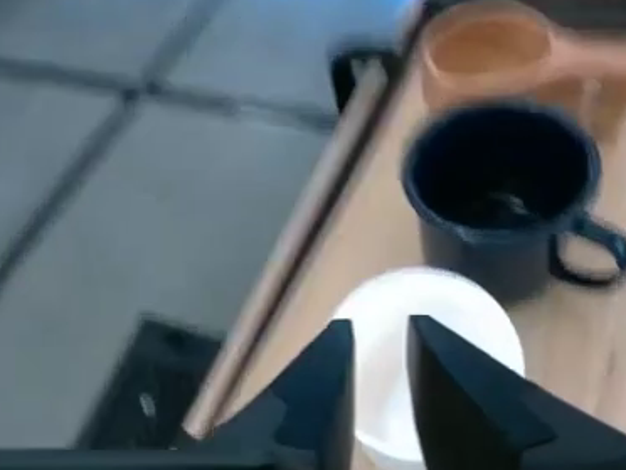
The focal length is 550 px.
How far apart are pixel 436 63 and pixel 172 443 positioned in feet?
1.930

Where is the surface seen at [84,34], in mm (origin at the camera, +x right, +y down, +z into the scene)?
(-964, -846, 2336)

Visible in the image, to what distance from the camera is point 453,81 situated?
0.378m

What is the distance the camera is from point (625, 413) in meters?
0.416

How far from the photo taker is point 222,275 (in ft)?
4.963

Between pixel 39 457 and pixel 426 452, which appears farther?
pixel 426 452

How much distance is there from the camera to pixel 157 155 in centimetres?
183.7

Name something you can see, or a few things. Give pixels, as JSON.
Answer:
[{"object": "white mug", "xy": [458, 317]}]

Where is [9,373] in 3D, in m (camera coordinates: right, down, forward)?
(-0.827, 0.377, 1.488)

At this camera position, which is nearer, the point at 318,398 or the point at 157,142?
the point at 318,398

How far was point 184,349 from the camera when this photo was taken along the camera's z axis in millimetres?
802

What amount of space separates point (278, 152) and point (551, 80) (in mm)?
1381

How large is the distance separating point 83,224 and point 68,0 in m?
1.347

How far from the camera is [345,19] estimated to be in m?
2.040

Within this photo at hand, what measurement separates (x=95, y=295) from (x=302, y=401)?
163.4cm

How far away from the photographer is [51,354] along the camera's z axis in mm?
1489

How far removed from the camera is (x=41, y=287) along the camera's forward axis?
163.3 centimetres

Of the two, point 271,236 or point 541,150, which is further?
point 271,236
